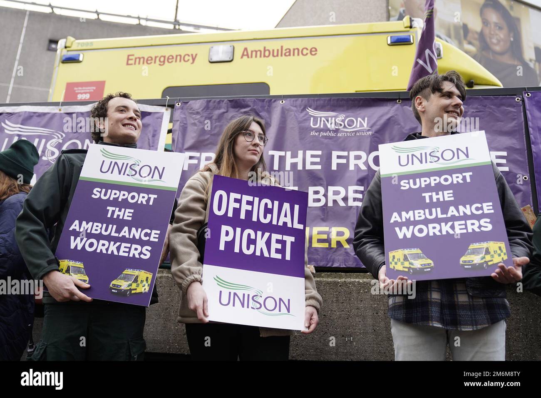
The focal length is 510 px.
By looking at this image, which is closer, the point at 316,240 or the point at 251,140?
the point at 251,140

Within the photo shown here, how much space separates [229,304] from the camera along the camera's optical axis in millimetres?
2604

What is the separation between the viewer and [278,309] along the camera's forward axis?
267 cm

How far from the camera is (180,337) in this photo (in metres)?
3.94

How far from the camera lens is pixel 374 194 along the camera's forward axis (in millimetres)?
2910

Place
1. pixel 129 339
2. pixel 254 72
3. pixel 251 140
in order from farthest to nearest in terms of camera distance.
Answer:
pixel 254 72 > pixel 251 140 > pixel 129 339

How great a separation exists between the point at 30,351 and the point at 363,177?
286cm

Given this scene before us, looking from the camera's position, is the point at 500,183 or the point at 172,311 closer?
the point at 500,183

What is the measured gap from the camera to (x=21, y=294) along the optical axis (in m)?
3.20

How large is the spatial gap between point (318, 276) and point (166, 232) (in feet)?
5.31

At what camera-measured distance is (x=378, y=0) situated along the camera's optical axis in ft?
47.0

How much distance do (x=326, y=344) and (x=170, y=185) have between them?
5.62 ft

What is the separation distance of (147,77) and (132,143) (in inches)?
134

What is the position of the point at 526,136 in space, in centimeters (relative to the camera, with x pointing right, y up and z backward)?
(218, 53, -433)

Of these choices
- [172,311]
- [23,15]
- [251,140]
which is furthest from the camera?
[23,15]

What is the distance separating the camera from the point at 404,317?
8.29 feet

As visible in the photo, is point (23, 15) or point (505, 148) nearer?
point (505, 148)

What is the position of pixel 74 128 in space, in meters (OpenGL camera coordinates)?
(-1.94, 0.70, -5.02)

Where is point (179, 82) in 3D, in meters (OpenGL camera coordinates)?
(-1.14, 1.46, -6.37)

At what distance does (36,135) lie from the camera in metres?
5.04

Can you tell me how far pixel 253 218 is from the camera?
2867 millimetres

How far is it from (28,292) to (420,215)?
2411 millimetres

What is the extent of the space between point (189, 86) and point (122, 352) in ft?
14.1
